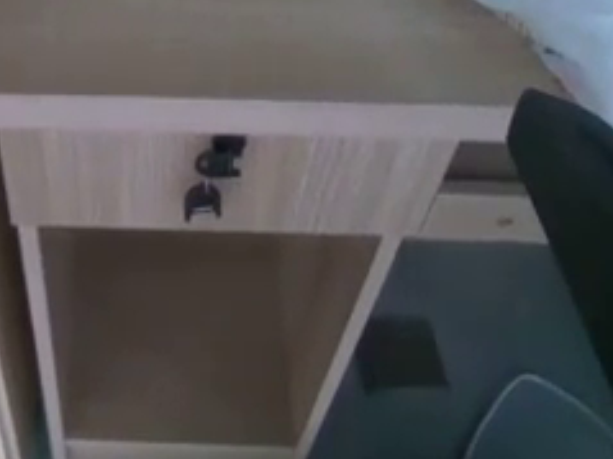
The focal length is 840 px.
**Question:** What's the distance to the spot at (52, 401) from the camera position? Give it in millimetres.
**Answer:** roughly 793 millimetres

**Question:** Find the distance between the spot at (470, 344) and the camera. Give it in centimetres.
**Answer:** roughly 118.3 centimetres

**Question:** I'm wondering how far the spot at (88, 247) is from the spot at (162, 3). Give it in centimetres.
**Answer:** roughly 57.8 centimetres

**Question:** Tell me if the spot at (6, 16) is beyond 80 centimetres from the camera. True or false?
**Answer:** false

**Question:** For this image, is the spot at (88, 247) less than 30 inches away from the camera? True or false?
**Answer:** false

